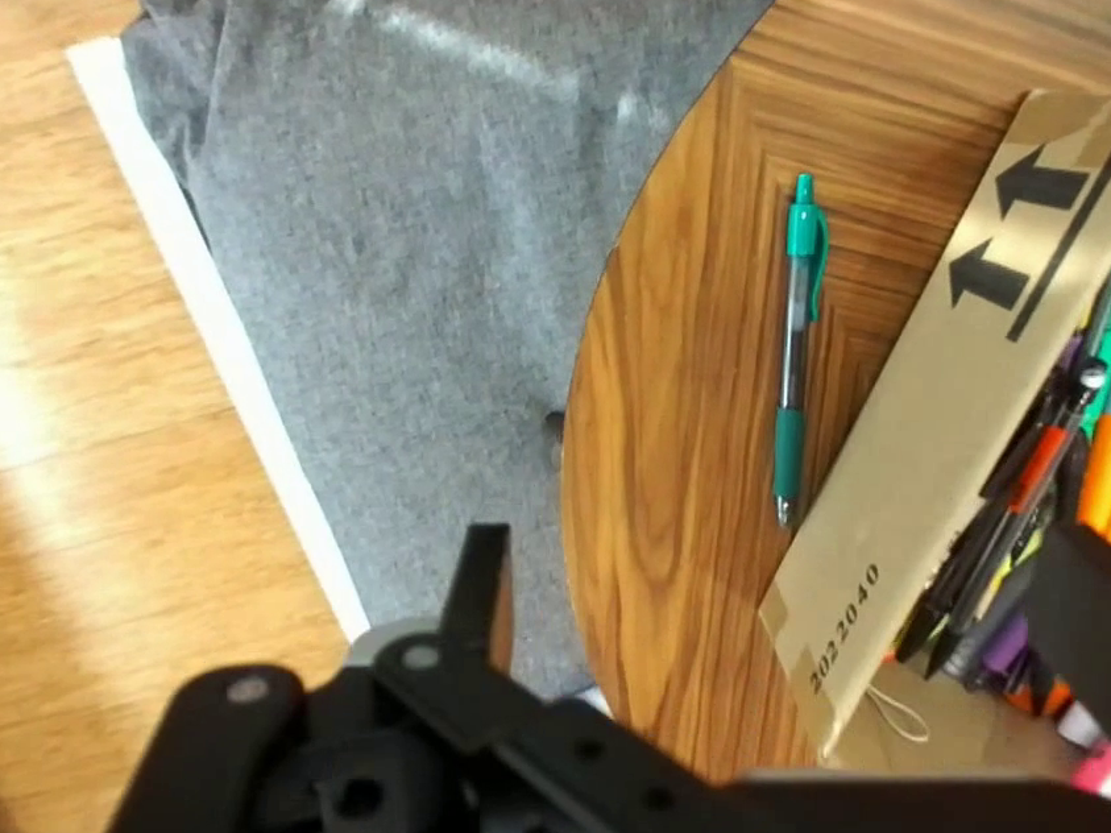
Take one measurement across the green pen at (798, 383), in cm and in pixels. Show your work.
Physical size ~ 14.3 cm
Endpoints: (790, 526), (811, 175)
Apparent size = sqrt((811 - 790)**2 + (526 - 175)**2) = 352 px
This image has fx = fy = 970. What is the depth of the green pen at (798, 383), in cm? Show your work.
Distance from the camera = focal length * physical size / apparent size = 970 * 14.3 / 352 = 39.4 cm
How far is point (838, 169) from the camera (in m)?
0.359
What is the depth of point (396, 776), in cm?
11.4
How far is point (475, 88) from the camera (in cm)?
79.5
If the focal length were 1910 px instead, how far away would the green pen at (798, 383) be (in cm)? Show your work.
Distance from the camera = focal length * physical size / apparent size = 1910 * 14.3 / 352 = 77.6 cm
